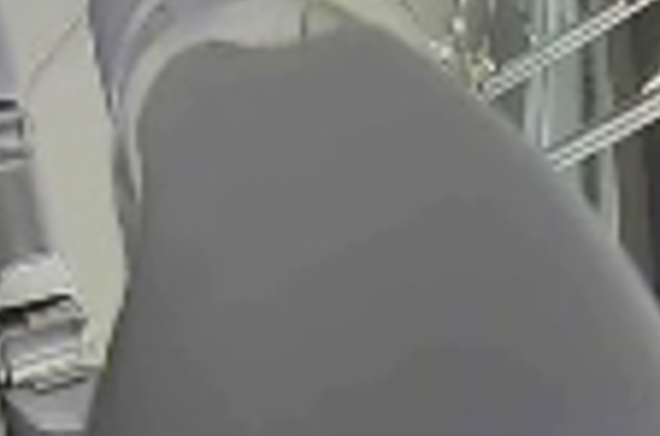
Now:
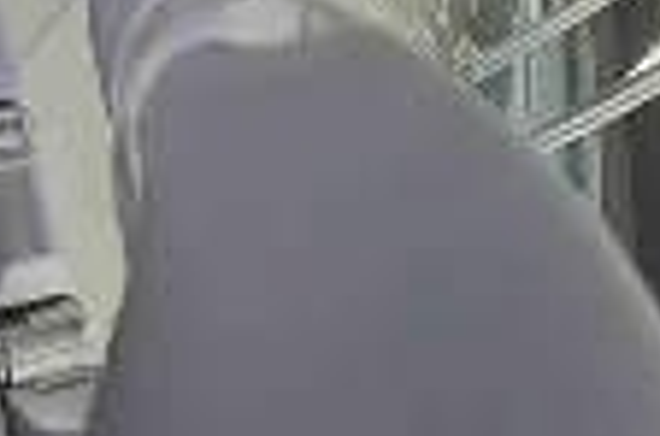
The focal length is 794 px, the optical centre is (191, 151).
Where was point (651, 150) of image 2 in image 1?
out of view
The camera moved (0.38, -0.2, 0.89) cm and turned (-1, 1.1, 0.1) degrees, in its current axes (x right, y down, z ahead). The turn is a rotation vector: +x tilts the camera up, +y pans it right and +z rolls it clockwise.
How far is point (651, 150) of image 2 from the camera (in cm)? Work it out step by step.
Same point in image 1: out of view, so can't triangulate
Estimated depth ≈ 234.0 cm
